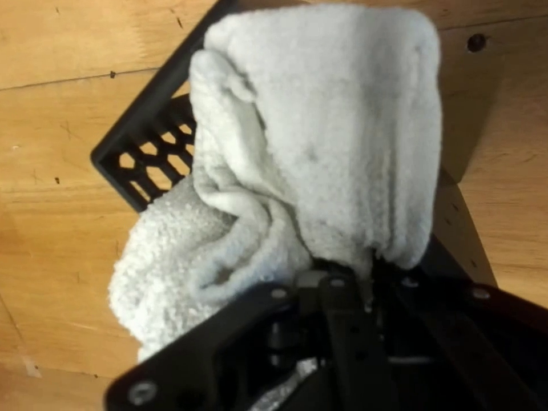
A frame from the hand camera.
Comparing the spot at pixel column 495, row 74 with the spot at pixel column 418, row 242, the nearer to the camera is the spot at pixel column 418, row 242.
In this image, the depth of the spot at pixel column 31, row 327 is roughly 17.9 inches.
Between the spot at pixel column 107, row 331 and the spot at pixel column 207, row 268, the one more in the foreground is the spot at pixel column 207, row 268.
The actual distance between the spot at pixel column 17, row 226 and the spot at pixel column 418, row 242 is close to 15.1 inches.
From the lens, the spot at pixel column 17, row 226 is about 15.4 inches away.
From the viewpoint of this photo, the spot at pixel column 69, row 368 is 18.3 inches away.
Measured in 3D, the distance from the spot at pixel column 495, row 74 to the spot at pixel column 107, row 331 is 15.5 inches.
